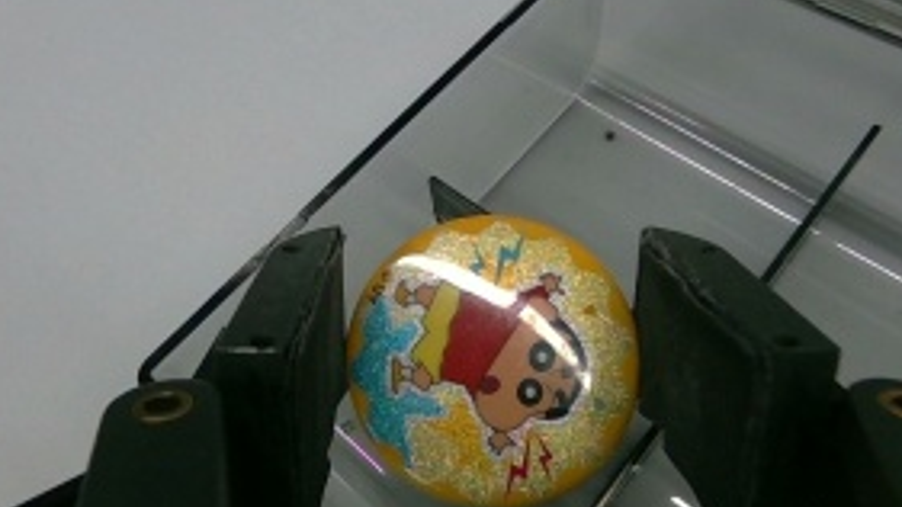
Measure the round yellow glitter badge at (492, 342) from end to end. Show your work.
Actual span ≈ 3.8 cm
Endpoints: (492, 216), (492, 505)
Span in pixels = 505 - 216 = 289 px
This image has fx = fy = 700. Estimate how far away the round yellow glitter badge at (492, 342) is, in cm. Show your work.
Distance from the camera = focal length × actual span / span in pixels = 700 × 3.8 / 289 = 9.2 cm
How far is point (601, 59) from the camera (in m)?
0.168
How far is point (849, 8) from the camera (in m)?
0.122
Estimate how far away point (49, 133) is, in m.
0.192
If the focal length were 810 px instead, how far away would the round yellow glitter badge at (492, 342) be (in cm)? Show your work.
Distance from the camera = focal length × actual span / span in pixels = 810 × 3.8 / 289 = 10.7 cm
